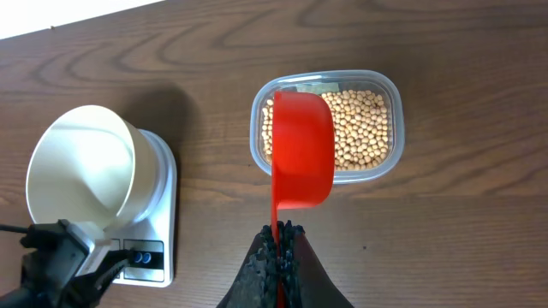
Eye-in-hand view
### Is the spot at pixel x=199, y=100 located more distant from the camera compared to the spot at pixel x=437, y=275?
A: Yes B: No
A: Yes

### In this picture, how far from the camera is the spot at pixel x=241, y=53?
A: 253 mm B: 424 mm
B: 424 mm

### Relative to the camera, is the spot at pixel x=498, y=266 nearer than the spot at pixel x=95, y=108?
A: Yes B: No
A: Yes

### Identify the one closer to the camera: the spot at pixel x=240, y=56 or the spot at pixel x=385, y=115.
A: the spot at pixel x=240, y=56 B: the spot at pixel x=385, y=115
B: the spot at pixel x=385, y=115

